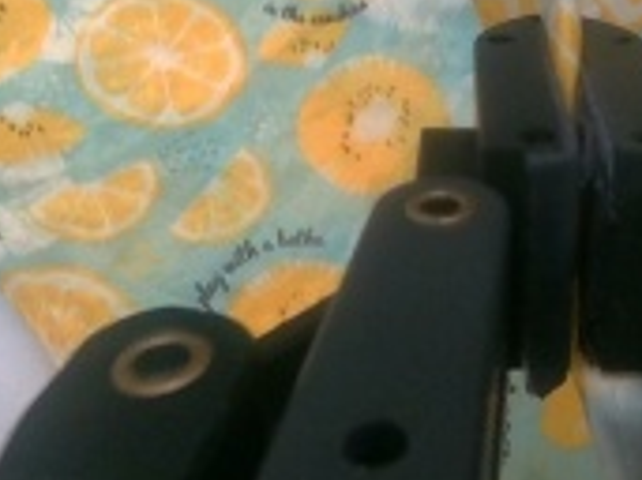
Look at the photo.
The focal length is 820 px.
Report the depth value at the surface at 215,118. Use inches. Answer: Somewhere near 10.1 inches.
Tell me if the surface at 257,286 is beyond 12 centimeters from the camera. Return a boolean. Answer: true
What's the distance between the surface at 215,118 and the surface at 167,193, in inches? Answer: Approximately 1.1 inches.
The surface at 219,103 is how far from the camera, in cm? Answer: That's 25.9 centimeters.
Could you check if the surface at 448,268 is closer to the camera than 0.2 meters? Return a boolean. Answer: true
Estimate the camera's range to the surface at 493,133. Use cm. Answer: 8.9 centimeters.
